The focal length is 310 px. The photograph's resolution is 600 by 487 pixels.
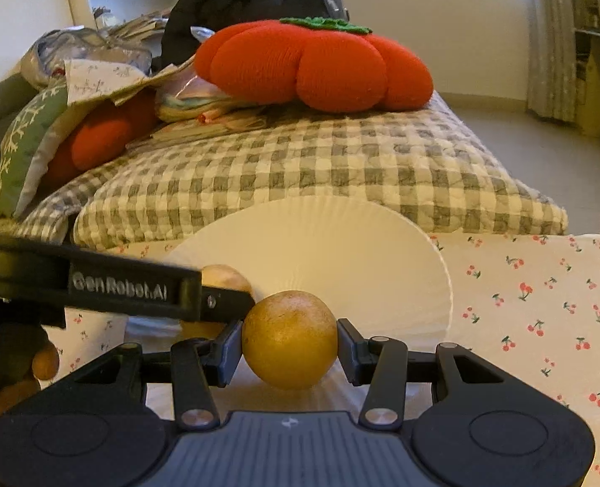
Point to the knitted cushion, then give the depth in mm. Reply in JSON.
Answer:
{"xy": [316, 63], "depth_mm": 322}

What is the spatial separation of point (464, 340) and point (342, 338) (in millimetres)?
117

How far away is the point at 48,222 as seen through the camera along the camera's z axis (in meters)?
0.332

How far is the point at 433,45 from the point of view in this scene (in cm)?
161.6

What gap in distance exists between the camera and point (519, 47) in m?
1.372

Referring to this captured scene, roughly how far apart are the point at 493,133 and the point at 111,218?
5.779 feet

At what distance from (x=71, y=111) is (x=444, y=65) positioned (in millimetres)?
2097

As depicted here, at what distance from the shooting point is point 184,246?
0.810 ft

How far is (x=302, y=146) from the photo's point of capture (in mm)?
313

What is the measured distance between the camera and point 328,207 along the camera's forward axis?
0.824 feet

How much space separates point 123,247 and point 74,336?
135mm

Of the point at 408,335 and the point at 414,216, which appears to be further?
the point at 414,216

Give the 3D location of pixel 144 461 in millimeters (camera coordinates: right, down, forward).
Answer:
(-26, 37, 39)

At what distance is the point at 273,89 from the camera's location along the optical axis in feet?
1.132

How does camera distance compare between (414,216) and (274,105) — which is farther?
(274,105)

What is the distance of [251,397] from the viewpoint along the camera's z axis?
155mm

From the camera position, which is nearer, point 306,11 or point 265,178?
point 265,178

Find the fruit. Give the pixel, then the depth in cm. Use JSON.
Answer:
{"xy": [290, 340], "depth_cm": 12.0}

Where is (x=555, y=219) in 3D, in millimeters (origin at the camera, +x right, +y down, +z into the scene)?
(257, -26, 234)
